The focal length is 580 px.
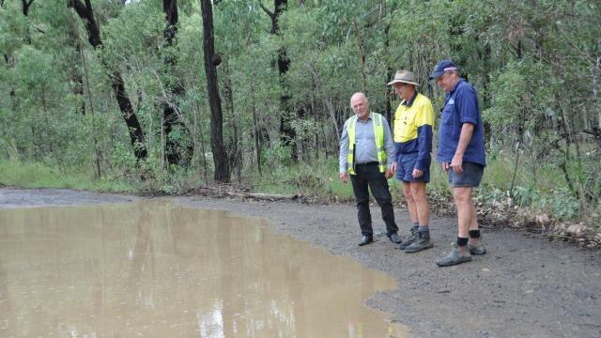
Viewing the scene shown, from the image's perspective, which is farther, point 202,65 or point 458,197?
point 202,65

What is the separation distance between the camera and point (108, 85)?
18531 millimetres

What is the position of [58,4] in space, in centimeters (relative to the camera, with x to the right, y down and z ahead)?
(-837, -570, 1994)

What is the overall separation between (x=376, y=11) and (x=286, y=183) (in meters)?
4.88

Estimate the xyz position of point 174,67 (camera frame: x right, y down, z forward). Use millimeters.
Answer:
(-3621, -2921, 16516)

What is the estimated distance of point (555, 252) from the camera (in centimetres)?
611

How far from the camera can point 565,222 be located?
6.73 metres

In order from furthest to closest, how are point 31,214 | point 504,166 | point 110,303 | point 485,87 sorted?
point 485,87 → point 31,214 → point 504,166 → point 110,303

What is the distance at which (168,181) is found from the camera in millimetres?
15547

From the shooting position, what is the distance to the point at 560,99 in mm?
7191

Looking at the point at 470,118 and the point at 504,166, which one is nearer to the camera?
the point at 470,118

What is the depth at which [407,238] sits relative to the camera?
7262 mm

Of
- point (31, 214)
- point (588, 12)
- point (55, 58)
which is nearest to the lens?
point (588, 12)

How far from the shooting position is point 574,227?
6516 mm

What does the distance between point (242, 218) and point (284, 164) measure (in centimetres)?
584

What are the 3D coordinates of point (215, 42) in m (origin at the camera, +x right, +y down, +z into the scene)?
(-2.48, -3.69, 16.81)

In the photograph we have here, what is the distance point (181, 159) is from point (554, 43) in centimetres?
1210

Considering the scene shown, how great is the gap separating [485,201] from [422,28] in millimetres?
3580

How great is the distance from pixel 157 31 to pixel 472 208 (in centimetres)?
1257

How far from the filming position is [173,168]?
52.7 feet

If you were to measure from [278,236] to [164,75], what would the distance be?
30.0 ft

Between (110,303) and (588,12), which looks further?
(588,12)

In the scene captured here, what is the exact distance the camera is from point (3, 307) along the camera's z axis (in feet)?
17.3
